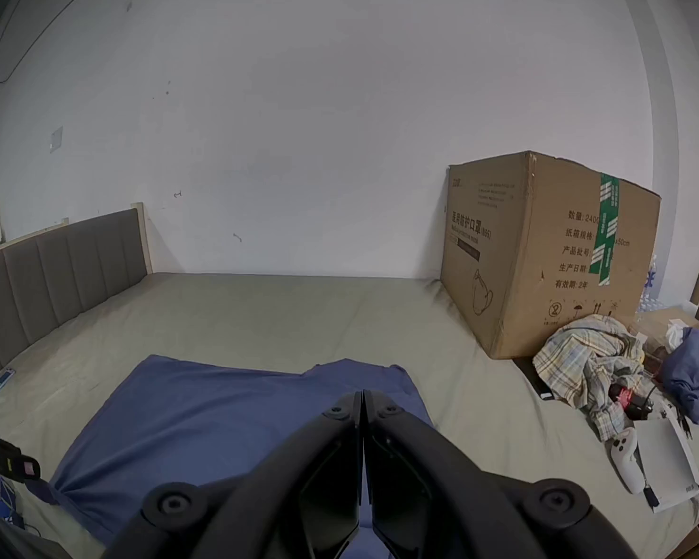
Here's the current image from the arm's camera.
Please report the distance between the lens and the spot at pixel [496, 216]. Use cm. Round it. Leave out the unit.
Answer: 60
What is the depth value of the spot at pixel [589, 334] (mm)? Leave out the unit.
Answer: 422
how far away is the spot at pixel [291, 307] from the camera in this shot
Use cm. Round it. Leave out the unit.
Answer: 91
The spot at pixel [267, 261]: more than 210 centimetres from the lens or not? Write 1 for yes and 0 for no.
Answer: 0
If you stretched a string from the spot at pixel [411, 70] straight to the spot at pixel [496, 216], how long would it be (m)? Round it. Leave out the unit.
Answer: 0.76
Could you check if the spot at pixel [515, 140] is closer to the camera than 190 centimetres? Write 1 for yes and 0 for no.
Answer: 1
